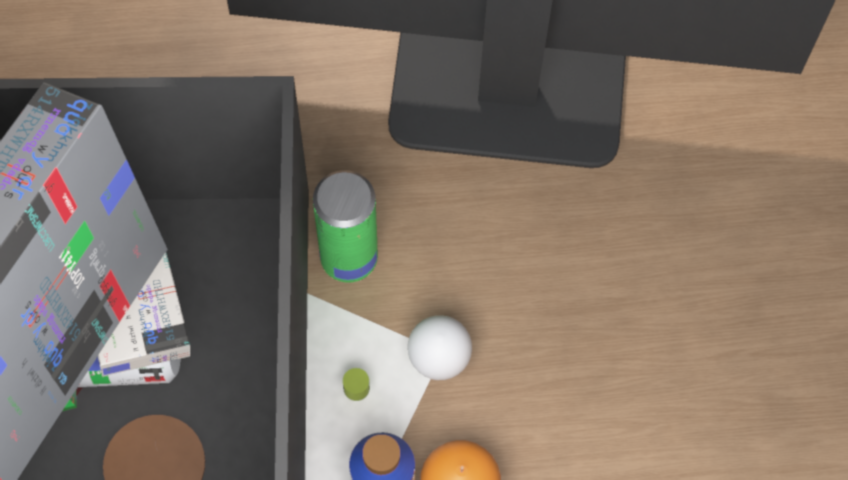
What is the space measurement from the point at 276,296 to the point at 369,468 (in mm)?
231

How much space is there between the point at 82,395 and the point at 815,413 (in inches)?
25.50

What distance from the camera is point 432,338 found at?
137.2 cm

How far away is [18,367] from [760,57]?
2.319ft

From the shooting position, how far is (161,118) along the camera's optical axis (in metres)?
1.330

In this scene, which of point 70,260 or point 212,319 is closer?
point 70,260

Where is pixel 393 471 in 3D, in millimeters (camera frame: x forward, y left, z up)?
(1285, 25, -187)

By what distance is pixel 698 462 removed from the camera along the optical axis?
1.389 m

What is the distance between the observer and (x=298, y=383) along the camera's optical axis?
4.261 feet

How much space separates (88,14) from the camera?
61.41 inches

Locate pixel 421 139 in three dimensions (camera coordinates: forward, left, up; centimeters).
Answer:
(149.9, 0.2, 9.5)

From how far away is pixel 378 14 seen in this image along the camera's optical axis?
144.3 centimetres

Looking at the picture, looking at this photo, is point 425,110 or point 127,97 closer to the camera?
point 127,97

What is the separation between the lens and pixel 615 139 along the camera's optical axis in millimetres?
1501

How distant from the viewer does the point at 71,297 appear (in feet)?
3.946

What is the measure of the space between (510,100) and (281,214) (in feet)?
1.151

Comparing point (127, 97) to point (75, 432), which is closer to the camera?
point (127, 97)
